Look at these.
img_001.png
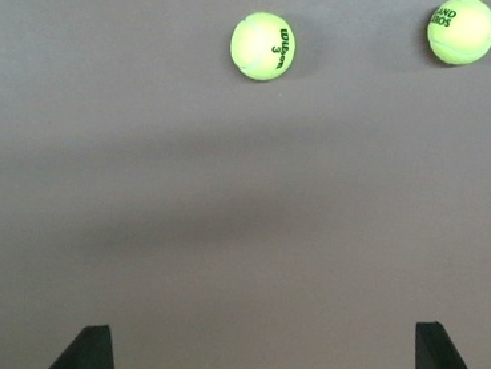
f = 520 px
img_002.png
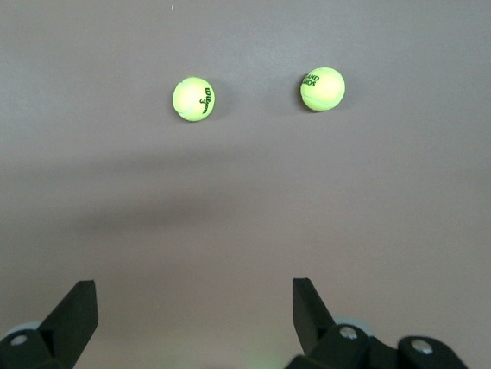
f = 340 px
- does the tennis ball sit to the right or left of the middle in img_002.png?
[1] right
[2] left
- 1
